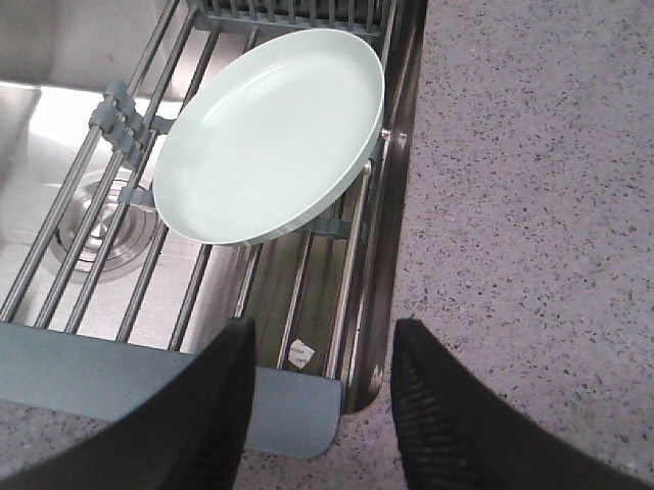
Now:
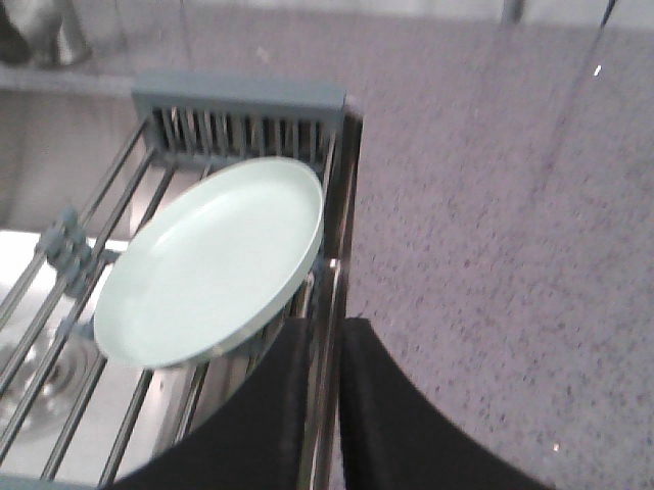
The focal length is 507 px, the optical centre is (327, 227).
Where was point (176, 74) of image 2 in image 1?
out of view
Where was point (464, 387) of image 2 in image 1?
[523, 286]
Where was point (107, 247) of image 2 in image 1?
[158, 114]
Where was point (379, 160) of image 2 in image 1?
[449, 31]
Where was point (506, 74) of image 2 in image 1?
out of view
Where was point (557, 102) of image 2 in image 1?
out of view
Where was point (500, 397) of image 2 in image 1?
[558, 299]
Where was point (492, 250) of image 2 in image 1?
[566, 144]
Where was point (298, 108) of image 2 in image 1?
out of view
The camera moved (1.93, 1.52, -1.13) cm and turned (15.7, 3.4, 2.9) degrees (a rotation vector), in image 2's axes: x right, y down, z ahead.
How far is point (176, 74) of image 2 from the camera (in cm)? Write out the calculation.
Same point in image 1: out of view, so can't triangulate
Depth by eye ≈ 45.5 cm
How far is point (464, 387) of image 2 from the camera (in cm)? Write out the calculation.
Same point in image 1: (523, 286)
Lens distortion: small
With the camera's turn undone = (523, 286) rotated by (-15.7, -3.4, -2.9) degrees = (508, 422)
Parallax in x = 508 − 464 = 44 px
Pixels from centre = 508 − 327 = 181 px
Depth = (focal length × move right − pixels from centre × move ahead) ÷ parallax = (507 × 1.93 − 181 × (-1.13)) ÷ 44 = (978.51 − (-204.53)) ÷ 44 = 1183.04 ÷ 44 = 26.9 cm
